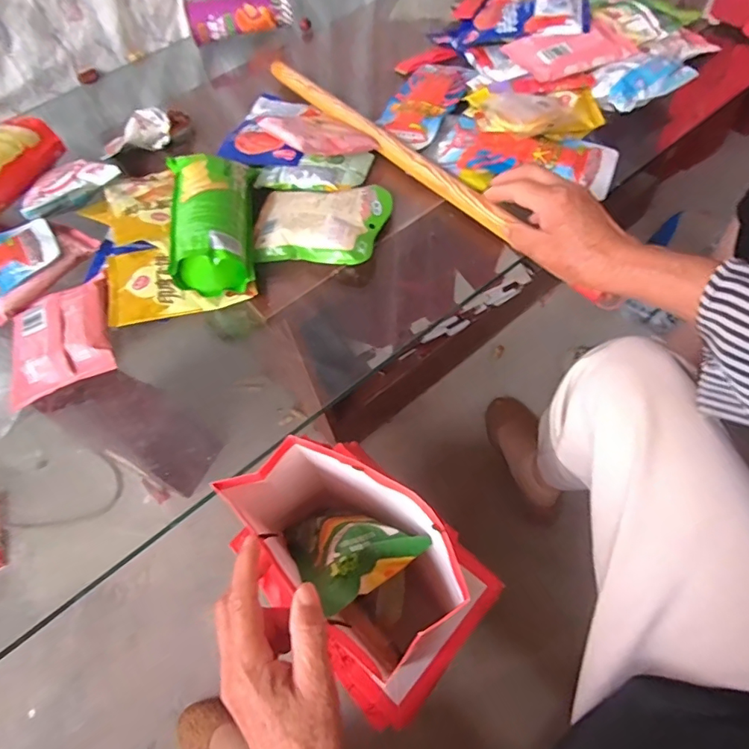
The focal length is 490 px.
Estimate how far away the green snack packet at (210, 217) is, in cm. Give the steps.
Endpoints: (208, 155), (212, 298)
Actual span ~ 15.8 cm
Span in the image = sqrt((212 - 208)**2 + (298 - 155)**2) = 143 px
Distance = focal length * actual span / span in the image = 490 * 15.8 / 143 = 54.1 cm
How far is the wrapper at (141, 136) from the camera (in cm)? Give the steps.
Endpoints: (108, 142), (186, 130)
Actual span ~ 10.9 cm
Span in the image = sqrt((186 - 108)**2 + (142 - 130)**2) = 79 px
Distance = focal length * actual span / span in the image = 490 * 10.9 / 79 = 67.6 cm
